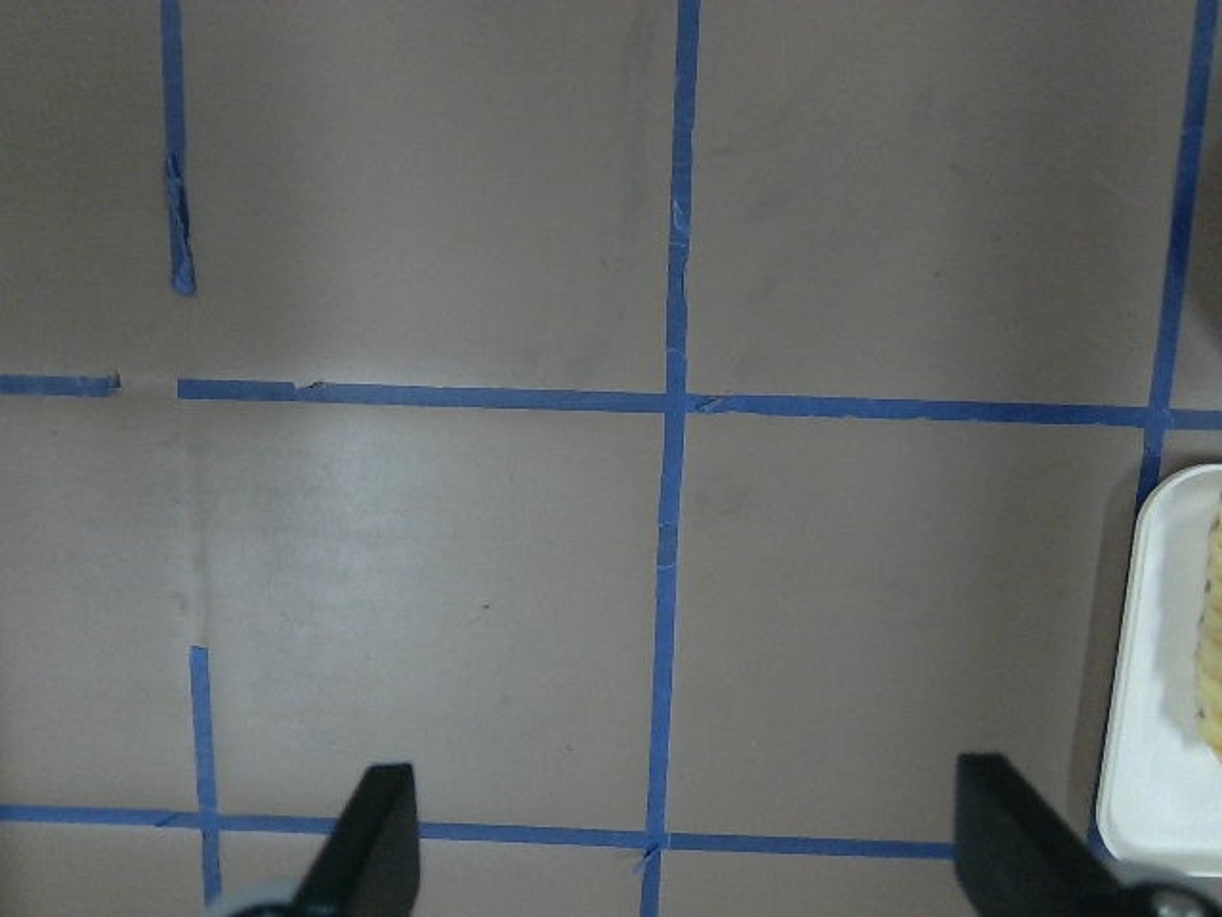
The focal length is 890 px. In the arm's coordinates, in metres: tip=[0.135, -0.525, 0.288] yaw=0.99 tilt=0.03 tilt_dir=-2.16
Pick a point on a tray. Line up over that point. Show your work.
Tray: pixel (1156, 726)
Going straight down, the gripper lands at: (655, 508)
Offset right in the image ≈ 0.260 m
Offset up in the image ≈ -0.120 m
Image right, in the arm's axes = (cos(yaw), sin(yaw)) = (cos(0.99), sin(0.99)) = (0.549, 0.836)
Image up, in the arm's axes = (-sin(yaw), cos(yaw)) = (-0.836, 0.549)
Move = offset right · image right + offset up · image up = 0.260 · (0.549, 0.836) + (-0.120) · (-0.836, 0.549) = (0.243, 0.151) m
Target = tip + move = (0.135, -0.525) + (0.243, 0.151) = (0.378, -0.374) m
Length of the move = √(0.243² + 0.151²) = 0.286 m
Lined up to begin with (within 0.02 m)? 0.286 ≥ 0.02, so no
